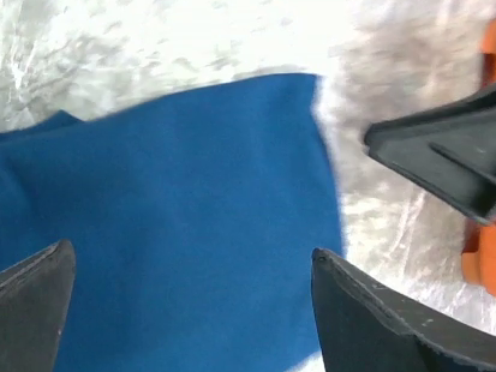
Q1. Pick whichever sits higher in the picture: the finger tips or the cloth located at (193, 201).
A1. the cloth located at (193, 201)

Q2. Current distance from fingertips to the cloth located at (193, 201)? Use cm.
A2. 12.5cm

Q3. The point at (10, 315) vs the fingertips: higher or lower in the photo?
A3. lower

